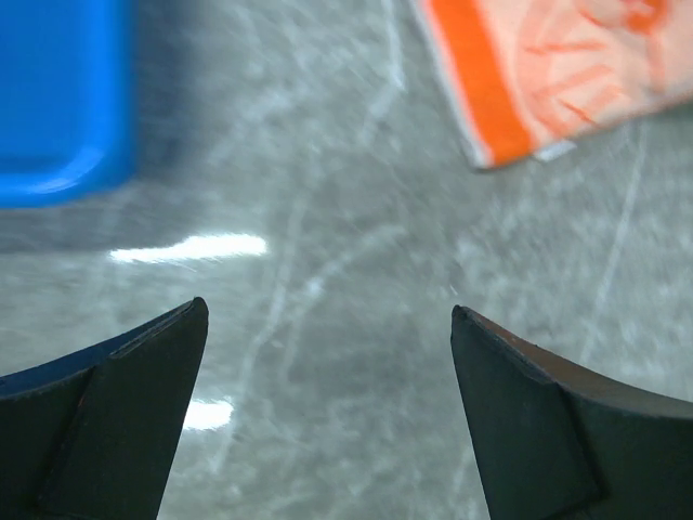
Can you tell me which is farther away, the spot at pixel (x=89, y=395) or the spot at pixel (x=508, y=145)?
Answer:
the spot at pixel (x=508, y=145)
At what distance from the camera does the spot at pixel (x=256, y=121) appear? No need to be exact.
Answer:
35 cm
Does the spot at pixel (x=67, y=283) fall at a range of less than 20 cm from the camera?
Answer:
no
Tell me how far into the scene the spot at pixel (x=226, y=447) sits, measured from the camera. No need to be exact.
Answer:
33 cm
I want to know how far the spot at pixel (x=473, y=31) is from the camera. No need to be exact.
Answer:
37 cm
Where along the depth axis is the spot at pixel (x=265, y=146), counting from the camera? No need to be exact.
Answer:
35 cm
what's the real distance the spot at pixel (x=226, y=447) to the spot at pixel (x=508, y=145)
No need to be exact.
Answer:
34 cm
